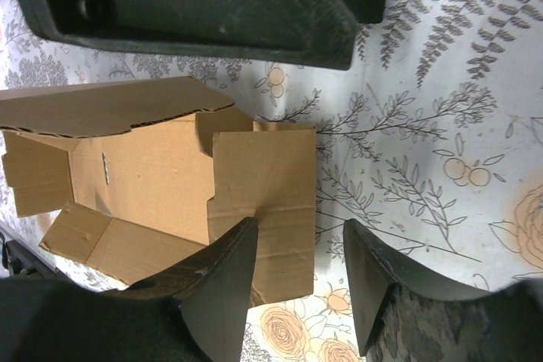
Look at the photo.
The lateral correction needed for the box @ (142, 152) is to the left.
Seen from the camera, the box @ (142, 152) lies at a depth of 261 millimeters.
